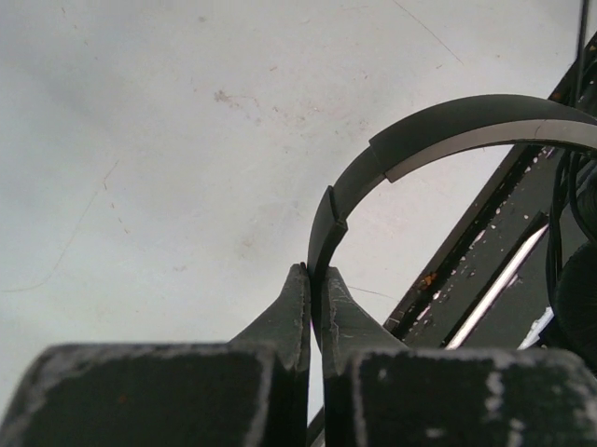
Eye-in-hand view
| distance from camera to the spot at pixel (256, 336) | 0.081 m |
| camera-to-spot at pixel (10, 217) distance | 0.385 m |
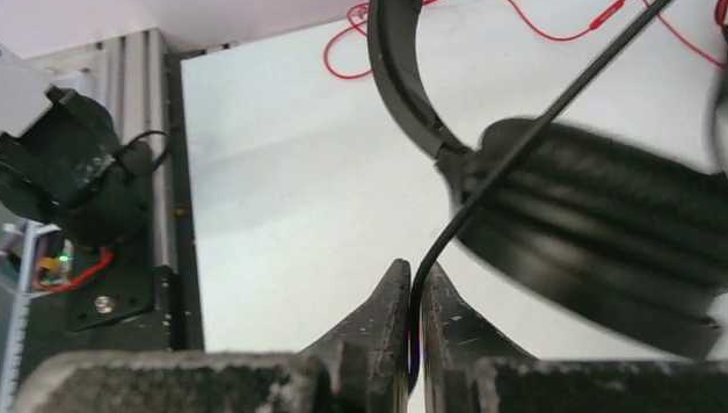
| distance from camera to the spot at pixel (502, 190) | 0.112 m |
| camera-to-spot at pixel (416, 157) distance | 0.489 m |
